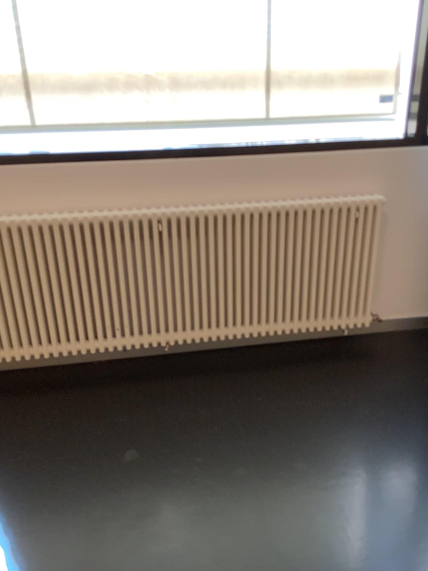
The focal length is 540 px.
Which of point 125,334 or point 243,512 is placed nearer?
point 243,512

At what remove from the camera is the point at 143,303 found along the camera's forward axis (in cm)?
284

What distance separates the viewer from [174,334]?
9.57 ft

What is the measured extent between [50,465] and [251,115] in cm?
192

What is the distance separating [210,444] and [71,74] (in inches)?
71.1

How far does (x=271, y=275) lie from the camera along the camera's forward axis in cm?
286

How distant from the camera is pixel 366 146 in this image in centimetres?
273

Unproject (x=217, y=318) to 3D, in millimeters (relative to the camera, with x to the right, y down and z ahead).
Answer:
(21, 181, 2918)

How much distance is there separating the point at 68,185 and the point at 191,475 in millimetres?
1458

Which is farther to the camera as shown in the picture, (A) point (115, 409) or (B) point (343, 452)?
(A) point (115, 409)

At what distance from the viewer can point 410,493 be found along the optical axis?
2024mm

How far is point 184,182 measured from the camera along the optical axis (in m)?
2.67

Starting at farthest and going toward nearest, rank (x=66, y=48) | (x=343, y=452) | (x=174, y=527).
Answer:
1. (x=66, y=48)
2. (x=343, y=452)
3. (x=174, y=527)

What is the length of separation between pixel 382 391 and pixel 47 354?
1720 millimetres

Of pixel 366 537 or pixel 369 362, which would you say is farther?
pixel 369 362

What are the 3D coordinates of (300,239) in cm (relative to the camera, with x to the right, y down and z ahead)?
(45, -24, 280)

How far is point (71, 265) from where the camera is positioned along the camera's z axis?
2668 millimetres

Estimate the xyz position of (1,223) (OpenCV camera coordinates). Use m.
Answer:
(-0.98, -0.28, 2.49)

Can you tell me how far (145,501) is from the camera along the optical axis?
2040 millimetres

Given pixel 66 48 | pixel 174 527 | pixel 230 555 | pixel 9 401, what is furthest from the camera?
pixel 9 401

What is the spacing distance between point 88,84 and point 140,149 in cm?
38

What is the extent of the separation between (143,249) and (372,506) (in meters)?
1.57

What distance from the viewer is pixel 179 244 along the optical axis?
2766 millimetres
